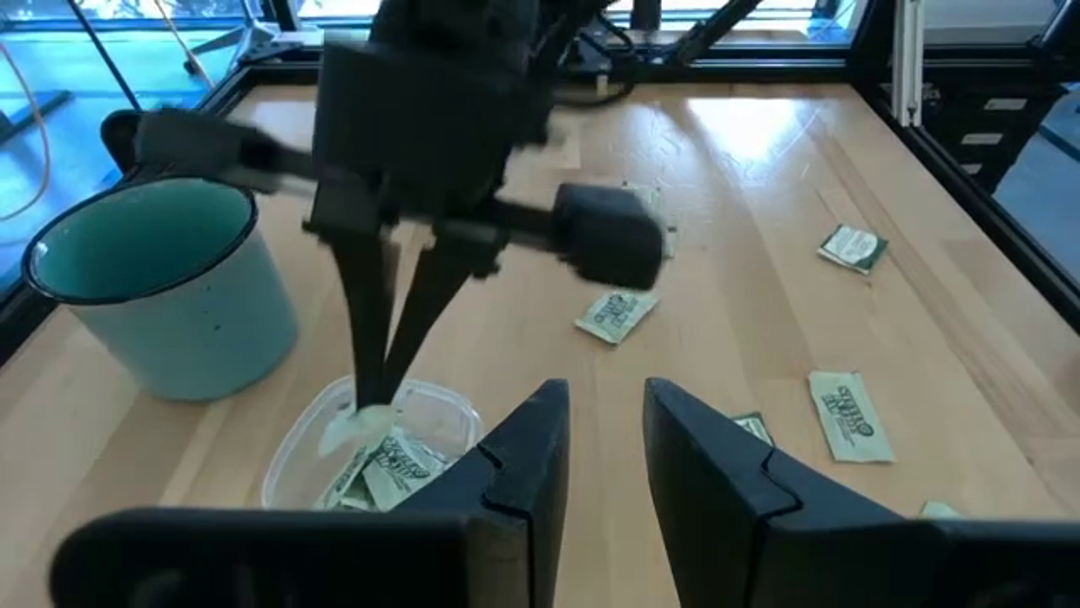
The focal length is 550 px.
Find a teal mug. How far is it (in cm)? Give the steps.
Position in the image: (152, 260)
Endpoints: (121, 186), (194, 399)
Span in the image = √((194 - 121)² + (399 - 186)²) = 225 px
Real span ≈ 13.2 cm
Depth = focal length × real span / span in the image = 550 × 13.2 / 225 = 32.3 cm
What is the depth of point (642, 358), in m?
0.349
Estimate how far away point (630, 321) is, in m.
0.368
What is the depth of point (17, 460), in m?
0.299
